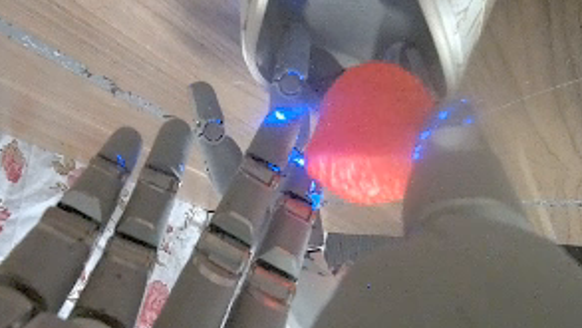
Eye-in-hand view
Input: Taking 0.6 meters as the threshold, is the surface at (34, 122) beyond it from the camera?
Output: no
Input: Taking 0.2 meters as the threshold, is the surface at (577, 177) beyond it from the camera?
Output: yes
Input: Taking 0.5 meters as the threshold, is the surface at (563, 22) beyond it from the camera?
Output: no
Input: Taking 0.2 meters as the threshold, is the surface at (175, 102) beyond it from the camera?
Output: yes
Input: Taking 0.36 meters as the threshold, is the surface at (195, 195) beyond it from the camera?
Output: yes
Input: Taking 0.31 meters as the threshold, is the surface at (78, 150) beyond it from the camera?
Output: yes
